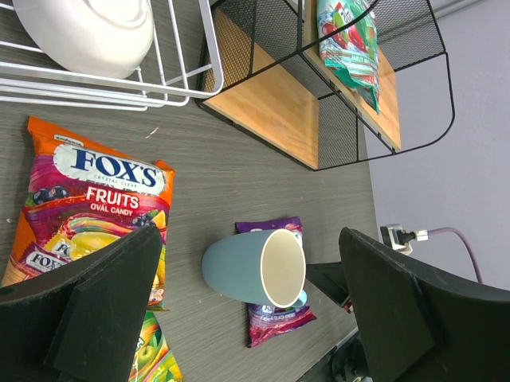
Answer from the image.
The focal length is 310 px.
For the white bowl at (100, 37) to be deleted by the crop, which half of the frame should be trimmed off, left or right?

Left.

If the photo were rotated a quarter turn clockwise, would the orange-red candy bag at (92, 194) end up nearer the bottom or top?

Top.

